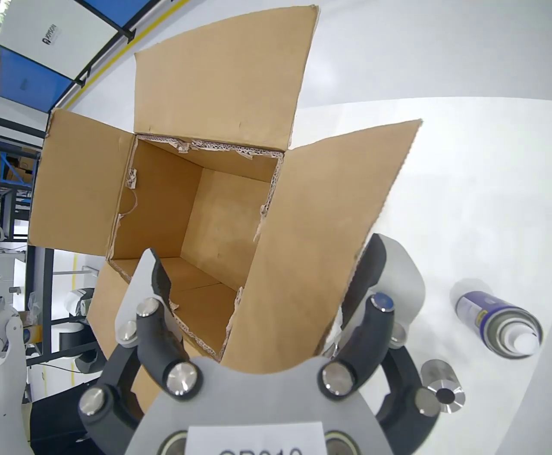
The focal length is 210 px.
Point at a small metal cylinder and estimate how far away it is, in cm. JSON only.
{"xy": [437, 375], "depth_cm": 22.3}
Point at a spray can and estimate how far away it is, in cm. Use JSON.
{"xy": [489, 316], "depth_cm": 16.7}
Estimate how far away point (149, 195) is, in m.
0.408
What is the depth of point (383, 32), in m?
0.861
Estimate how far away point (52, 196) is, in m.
0.322
